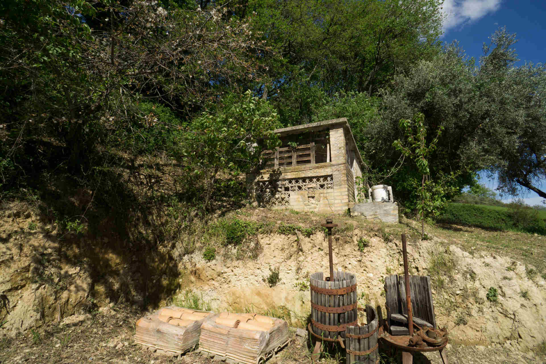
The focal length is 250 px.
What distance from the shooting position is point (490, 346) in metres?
4.96

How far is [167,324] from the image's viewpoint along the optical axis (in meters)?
4.59

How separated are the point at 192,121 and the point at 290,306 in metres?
7.56

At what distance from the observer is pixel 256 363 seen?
4113 millimetres

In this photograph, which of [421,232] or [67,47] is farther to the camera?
[421,232]

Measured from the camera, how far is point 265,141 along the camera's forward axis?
9672mm

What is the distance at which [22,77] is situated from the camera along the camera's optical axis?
4.87 meters

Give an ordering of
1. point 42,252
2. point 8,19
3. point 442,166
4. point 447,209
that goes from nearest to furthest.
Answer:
point 8,19, point 42,252, point 442,166, point 447,209

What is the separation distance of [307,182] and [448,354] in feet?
19.6

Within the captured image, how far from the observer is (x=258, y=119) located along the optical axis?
8008mm

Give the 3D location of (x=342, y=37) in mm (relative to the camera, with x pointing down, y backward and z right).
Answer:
(-10787, -18891, 5186)

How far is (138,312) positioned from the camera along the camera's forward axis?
5742 mm

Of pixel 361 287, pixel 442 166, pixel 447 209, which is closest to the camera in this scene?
pixel 361 287

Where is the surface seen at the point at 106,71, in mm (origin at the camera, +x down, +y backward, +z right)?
(-2295, -5254, -3462)

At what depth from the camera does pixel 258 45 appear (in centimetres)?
659

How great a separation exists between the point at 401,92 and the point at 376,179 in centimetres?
487

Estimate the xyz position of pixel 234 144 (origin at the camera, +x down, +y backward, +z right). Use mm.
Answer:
(-1193, -8109, -1239)

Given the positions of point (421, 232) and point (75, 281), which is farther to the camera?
point (421, 232)

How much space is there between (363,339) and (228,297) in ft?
11.5

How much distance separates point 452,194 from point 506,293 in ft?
22.7

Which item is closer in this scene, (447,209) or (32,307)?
(32,307)

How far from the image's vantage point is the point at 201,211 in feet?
25.5

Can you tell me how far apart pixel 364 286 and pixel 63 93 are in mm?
8265
